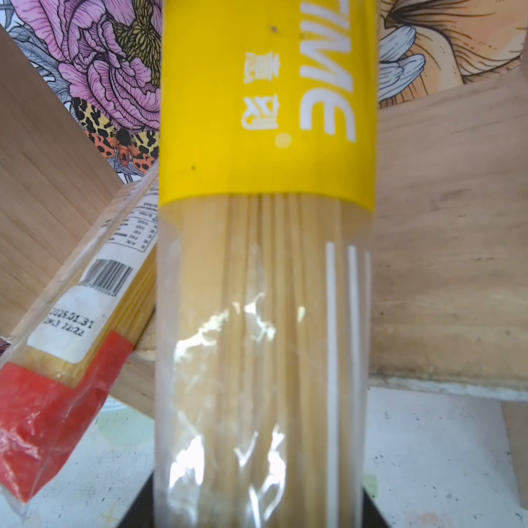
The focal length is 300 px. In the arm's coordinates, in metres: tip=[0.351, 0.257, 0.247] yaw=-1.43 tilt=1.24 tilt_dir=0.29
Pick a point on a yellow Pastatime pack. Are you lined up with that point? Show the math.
Yellow Pastatime pack: pixel (270, 78)
Where the gripper would land if it went straight down: (273, 466)
Error right in the image ≈ 0.039 m
Error up in the image ≈ 0.057 m
Image right, in the arm's axes = (cos(yaw), sin(yaw)) = (cos(-1.43), sin(-1.43)) = (0.140, -0.990)
Image up, in the arm's axes = (-sin(yaw), cos(yaw)) = (0.990, 0.140)
Move = error right × image right + error up × image up = 0.039 × (0.140, -0.990) + 0.057 × (0.990, 0.140) = (0.062, -0.031) m
Goal = tip + move = (0.351, 0.257) + (0.062, -0.031) = (0.413, 0.226) m
Length of the move = √(0.062² + (-0.031)²) = 0.069 m
Lined up (within 0.02 m)? 0.069 ≥ 0.02, so no
